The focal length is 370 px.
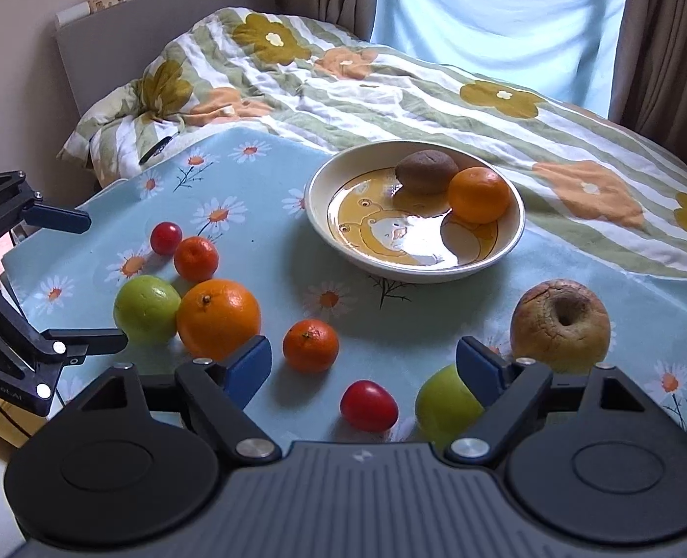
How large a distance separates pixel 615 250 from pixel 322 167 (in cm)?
55.4

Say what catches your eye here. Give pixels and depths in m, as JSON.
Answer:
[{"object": "wrinkled brown apple", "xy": [559, 325], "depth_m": 0.193}, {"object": "orange", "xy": [478, 194], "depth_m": 0.294}, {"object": "daisy cloth", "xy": [259, 185], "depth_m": 0.384}, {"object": "red fruit", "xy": [369, 405], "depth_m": 0.202}, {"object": "kiwi", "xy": [427, 165], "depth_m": 0.330}, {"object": "bowl", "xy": [509, 243], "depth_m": 0.264}]

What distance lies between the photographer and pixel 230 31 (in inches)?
41.43

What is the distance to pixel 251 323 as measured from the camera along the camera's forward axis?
9.05 inches

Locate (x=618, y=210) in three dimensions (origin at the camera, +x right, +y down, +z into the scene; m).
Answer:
(0.574, -0.135, 0.598)

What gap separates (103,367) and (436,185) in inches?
13.27

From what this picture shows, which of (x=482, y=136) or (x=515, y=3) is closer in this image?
(x=482, y=136)

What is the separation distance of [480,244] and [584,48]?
4.494 feet

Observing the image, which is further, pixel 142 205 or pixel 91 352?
pixel 142 205

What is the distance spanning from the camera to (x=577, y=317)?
191 mm

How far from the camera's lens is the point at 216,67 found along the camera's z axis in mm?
1018

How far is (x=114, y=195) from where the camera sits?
343 millimetres

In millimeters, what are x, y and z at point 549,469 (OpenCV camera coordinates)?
(33, 32, 47)

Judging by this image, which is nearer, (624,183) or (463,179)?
(463,179)

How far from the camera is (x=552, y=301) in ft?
0.661

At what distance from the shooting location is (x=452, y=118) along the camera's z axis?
86.4cm

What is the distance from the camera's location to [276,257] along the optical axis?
31.2 centimetres

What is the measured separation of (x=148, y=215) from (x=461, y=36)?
1484 millimetres
